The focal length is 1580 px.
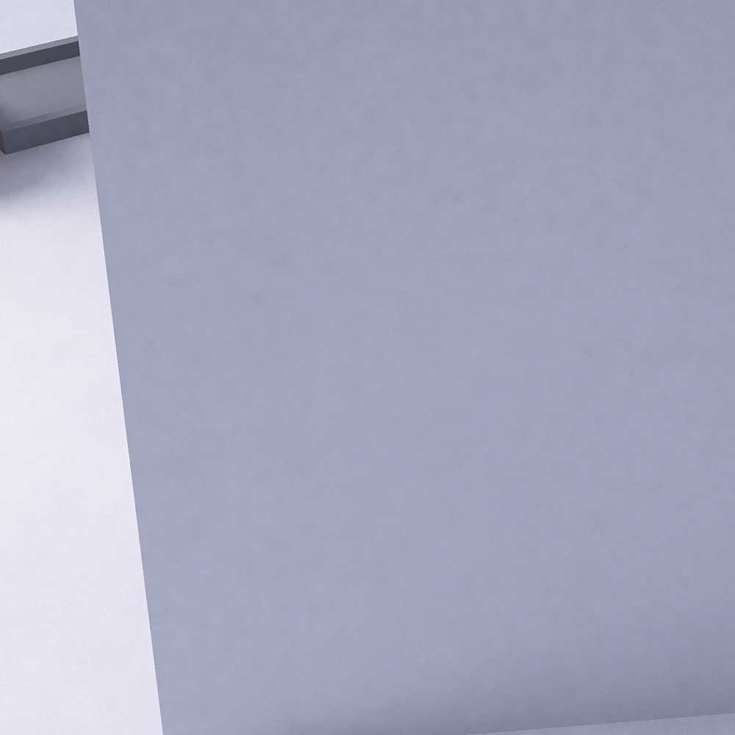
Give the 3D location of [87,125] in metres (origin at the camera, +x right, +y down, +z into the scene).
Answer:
(-0.125, -0.108, 0.707)

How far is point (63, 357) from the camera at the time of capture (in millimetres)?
550

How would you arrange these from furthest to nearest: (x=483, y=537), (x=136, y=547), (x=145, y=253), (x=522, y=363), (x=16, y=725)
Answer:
(x=136, y=547)
(x=16, y=725)
(x=483, y=537)
(x=522, y=363)
(x=145, y=253)

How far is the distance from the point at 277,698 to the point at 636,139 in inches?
6.42

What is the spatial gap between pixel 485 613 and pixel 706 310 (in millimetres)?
92

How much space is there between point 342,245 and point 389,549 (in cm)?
8.0

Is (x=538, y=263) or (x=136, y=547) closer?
(x=538, y=263)

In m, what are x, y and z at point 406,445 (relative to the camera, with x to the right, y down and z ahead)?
(0.009, 0.017, 0.347)

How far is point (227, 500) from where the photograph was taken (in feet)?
1.150

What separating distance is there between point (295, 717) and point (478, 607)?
5.5cm

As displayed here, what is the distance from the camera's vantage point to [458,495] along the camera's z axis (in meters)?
0.356

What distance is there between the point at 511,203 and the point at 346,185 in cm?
3.4

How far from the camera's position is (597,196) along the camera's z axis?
318mm

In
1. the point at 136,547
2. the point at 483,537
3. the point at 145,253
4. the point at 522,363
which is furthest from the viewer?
the point at 136,547

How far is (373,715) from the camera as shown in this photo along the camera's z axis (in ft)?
1.280

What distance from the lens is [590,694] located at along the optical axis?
1.291 feet

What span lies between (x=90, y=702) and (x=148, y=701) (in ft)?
0.049

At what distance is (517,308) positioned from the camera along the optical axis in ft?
1.085

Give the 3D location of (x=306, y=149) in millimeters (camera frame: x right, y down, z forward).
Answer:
(-12, -42, 307)

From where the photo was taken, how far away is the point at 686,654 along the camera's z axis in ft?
1.276

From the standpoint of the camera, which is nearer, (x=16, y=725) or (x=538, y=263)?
(x=538, y=263)

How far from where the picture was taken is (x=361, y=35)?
295 millimetres
